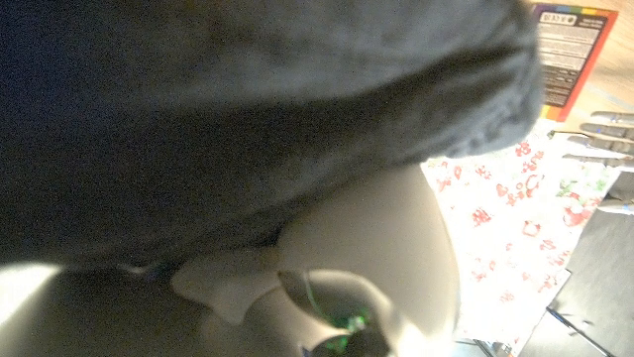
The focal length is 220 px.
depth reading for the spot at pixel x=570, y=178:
794 millimetres.
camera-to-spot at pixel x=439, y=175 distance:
733 millimetres.
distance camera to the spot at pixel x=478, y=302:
909 millimetres.
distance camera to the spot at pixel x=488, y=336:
976 millimetres.
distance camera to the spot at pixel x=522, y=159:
755 millimetres.
